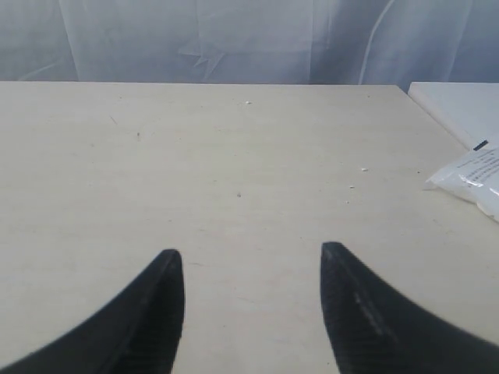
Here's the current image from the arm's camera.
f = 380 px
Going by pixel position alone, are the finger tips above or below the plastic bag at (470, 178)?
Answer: below
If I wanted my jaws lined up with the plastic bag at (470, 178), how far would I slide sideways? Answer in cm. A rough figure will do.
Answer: 22 to the right
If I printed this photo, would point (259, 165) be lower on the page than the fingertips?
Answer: no
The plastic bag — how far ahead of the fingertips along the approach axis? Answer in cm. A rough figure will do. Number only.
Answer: 25
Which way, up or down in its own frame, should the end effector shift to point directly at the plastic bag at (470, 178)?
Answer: down
